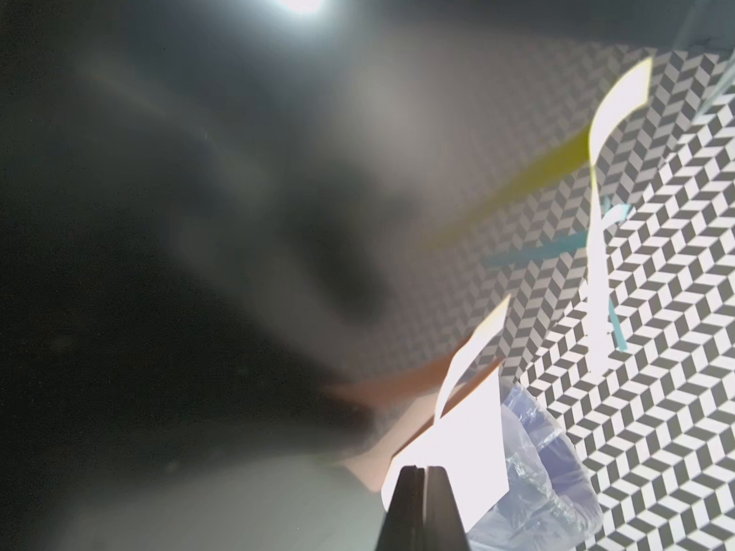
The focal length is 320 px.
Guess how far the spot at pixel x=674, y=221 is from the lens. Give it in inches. Approximately 19.4 inches.
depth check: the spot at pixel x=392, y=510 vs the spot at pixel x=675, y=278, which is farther I think the spot at pixel x=675, y=278.
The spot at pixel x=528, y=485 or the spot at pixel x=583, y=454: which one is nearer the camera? Pretty sure it's the spot at pixel x=528, y=485.
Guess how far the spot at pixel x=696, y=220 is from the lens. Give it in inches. The depth is 18.7 inches.
